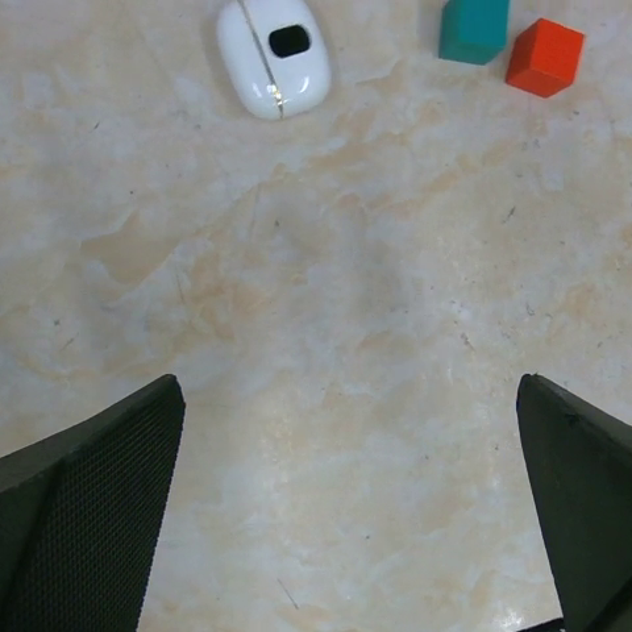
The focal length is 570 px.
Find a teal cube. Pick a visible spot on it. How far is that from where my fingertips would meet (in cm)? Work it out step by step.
Where the fingertips would meet: pixel (351, 390), depth: about 14.9 cm
Teal cube: pixel (464, 32), depth: about 26.0 cm
Forward = object depth - fingertip depth = 26.0 - 14.9 = 11.1 cm
Right of the fingertips: about 5.2 cm
Down from the fingertips: about -15.0 cm
Straight-line distance = sqrt(forward^2 + right^2 + down^2) = sqrt(11.1^2 + 5.2^2 + (-15.0)^2) = 19.4 cm
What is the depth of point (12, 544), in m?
0.072
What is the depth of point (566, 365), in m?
0.311
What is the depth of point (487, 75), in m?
0.290
